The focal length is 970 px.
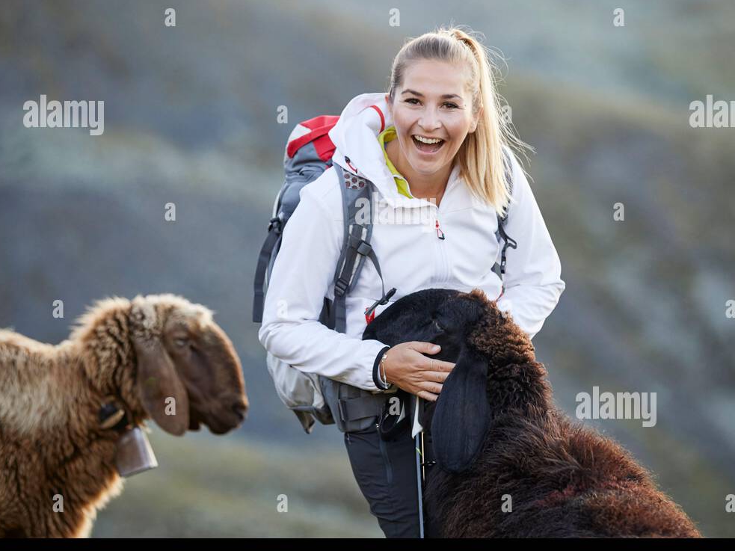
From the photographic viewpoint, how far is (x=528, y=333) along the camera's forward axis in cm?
387

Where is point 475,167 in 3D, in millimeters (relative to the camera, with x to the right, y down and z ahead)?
(431, -431, 3834)

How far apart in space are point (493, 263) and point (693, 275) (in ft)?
36.3

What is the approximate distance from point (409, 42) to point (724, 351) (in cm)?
1146

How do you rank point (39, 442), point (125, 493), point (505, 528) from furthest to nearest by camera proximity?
point (125, 493) > point (39, 442) > point (505, 528)

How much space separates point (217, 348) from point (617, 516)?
3250 mm

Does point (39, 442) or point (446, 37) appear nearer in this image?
point (446, 37)

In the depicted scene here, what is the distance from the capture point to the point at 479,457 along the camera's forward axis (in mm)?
3616

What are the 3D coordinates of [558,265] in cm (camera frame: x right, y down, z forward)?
(82, -4, 415)

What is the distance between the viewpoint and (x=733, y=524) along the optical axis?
13.2 metres

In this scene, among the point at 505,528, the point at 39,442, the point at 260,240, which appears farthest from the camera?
the point at 260,240

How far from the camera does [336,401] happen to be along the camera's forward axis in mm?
3763

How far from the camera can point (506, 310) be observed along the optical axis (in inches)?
150

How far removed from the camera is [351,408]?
3.74 meters

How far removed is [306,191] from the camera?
146 inches

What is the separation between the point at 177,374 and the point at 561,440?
2924mm

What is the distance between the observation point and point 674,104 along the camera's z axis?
1563 centimetres

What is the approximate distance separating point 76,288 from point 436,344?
34.1 ft

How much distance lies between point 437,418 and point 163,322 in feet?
9.23

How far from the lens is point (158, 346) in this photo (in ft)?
18.9

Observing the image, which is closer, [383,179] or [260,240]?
[383,179]

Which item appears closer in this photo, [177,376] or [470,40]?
[470,40]

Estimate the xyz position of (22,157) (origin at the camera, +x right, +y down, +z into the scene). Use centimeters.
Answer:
(-477, -164, 1354)
